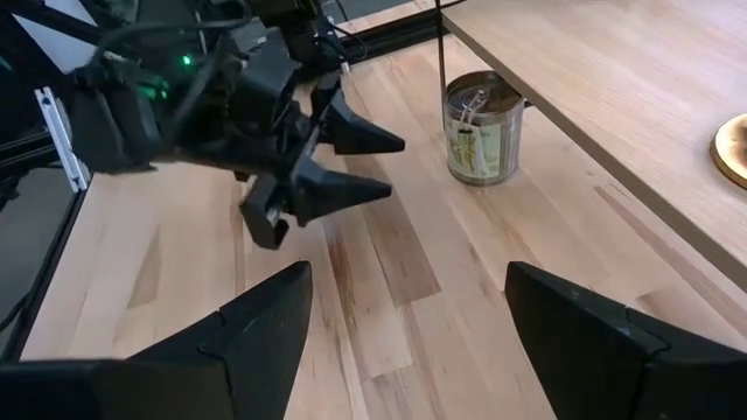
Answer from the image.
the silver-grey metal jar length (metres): 0.115
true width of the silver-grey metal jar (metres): 0.072
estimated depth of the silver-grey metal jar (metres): 0.350
